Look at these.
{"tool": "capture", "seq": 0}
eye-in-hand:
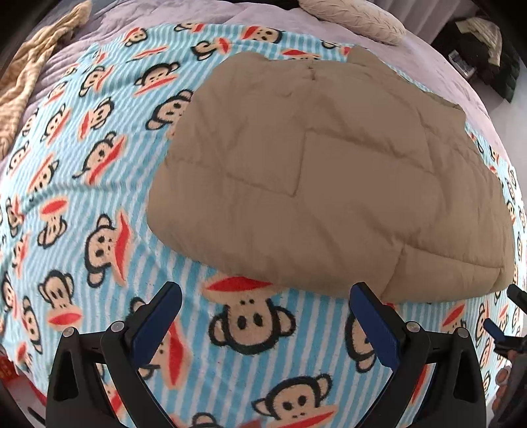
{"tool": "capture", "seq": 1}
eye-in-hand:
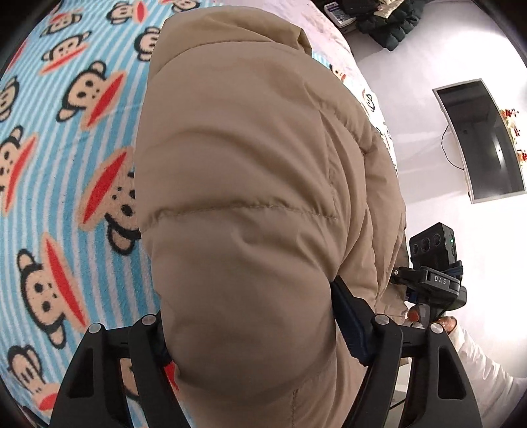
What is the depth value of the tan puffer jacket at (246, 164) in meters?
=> 0.085
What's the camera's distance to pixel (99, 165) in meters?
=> 0.124
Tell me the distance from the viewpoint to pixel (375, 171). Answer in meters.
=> 0.174
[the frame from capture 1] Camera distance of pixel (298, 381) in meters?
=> 0.079
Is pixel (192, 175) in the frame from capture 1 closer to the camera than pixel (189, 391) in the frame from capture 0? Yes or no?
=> yes
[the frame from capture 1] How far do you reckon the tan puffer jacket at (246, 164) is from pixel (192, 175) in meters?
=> 0.024
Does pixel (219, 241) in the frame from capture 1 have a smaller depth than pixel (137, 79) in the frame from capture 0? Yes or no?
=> yes
